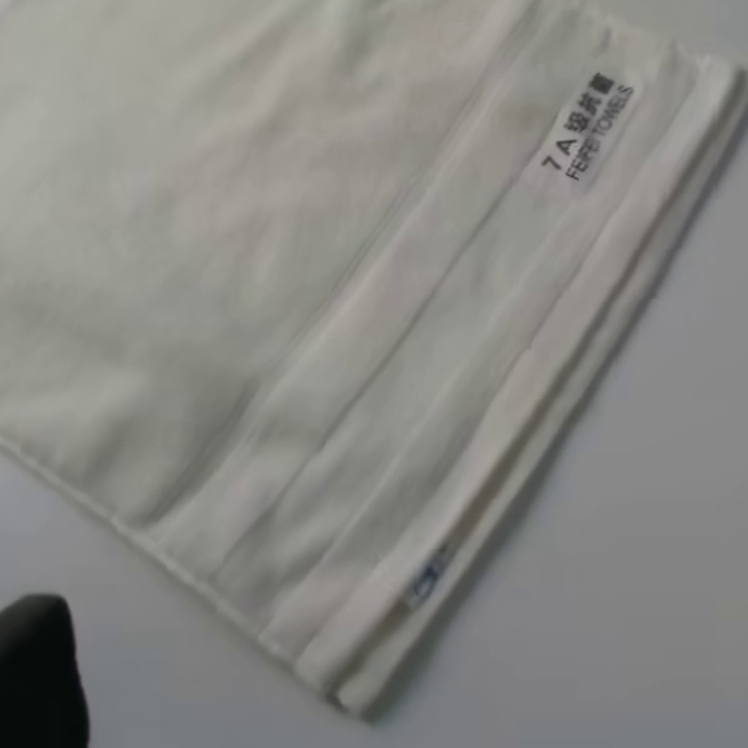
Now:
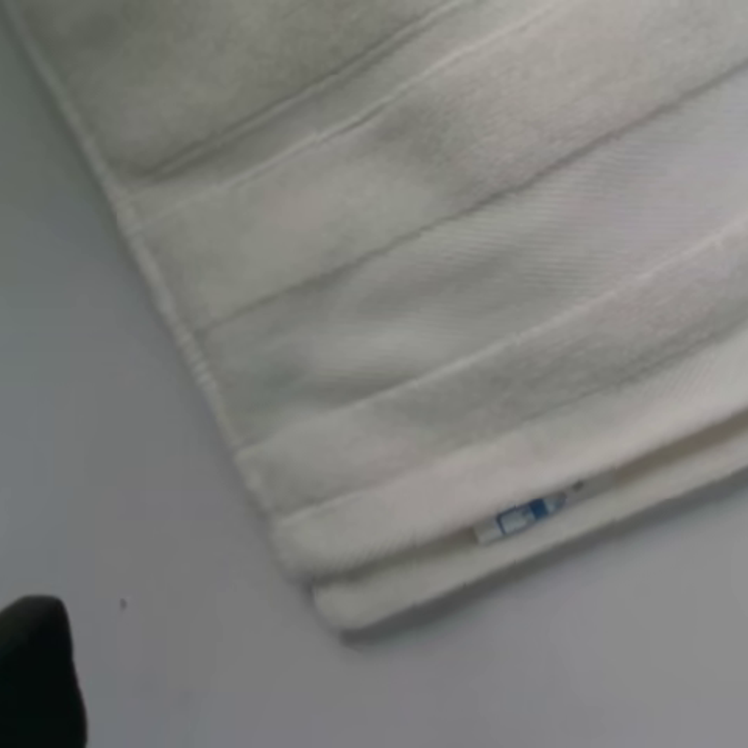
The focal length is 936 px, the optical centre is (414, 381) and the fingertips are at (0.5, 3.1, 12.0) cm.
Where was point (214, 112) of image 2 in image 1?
[175, 468]
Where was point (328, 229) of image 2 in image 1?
[258, 490]
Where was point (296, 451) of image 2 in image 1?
[290, 615]
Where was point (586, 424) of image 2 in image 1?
[432, 514]
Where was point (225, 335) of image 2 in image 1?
[224, 575]
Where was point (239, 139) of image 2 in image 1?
[193, 474]
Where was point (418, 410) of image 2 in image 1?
[344, 557]
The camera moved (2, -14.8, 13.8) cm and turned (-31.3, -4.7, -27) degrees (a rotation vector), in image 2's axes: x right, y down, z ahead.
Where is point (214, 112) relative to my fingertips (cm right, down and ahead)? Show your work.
Match in image 1: (175, 468)
Lens distortion: small
With the camera's turn undone = (175, 468) rotated by (31.3, 4.7, 27) degrees = (343, -173)
Disparity in y = -173 - 112 = -285 px
Pixels from centre = -173 - 381 = -554 px
Depth = (focal length * move down - pixels from centre * move ahead) / disparity = (936 * (-14.8) - (-554) * 13.8) / (-285) = (-13852.8 - (-7645.2)) / (-285) = -6207.6 / (-285) = 21.8 cm
Right of the camera = (x - centre x) * depth / focal length = (214 - 414) * 21.8 / 936 = -4.7 cm
Down from the camera = (y - centre y) * depth / focal length = (112 - 381) * 21.8 / 936 = -6.3 cm
From the fingertips = (right, down, depth) - fingertips = (-4.7, -6.3, 21.8) - (0.5, 3.1, 12.0) = (-5.2, -9.4, 9.8) cm
Would closing now pinch that exact spot? no
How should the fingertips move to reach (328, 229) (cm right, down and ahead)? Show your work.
Match in image 1: (258, 490)
Lens distortion: small
With the camera's turn undone = (258, 490) rotated by (31.3, 4.7, 27) degrees = (416, -103)
Disparity in y = -103 - 229 = -332 px
Pixels from centre = -103 - 381 = -484 px
Depth = (focal length * move down - pixels from centre * move ahead) / disparity = (936 * (-14.8) - (-484) * 13.8) / (-332) = (-13852.8 - (-6679.2)) / (-332) = -7173.6 / (-332) = 21.6 cm
Right of the camera = (x - centre x) * depth / focal length = (328 - 414) * 21.6 / 936 = -2.0 cm
Down from the camera = (y - centre y) * depth / focal length = (229 - 381) * 21.6 / 936 = -3.5 cm
From the fingertips = (right, down, depth) - fingertips = (-2.0, -3.5, 21.6) - (0.5, 3.1, 12.0) = (-2.5, -6.6, 9.6) cm
Would closing now pinch that exact spot? no
